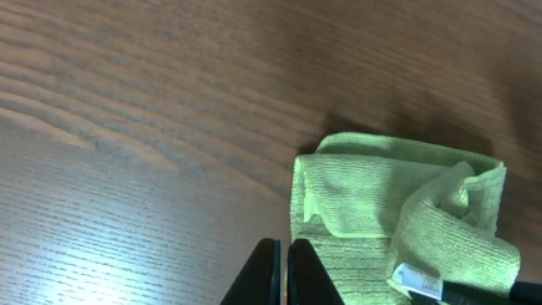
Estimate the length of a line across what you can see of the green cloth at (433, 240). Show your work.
Physical size ≈ 14.1 cm
Opposite edges: (292, 224), (517, 250)
Apparent size = √((517 - 292)² + (250 - 224)²) = 226 px
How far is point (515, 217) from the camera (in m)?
0.327
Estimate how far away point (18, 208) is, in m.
0.265
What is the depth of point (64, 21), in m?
0.274
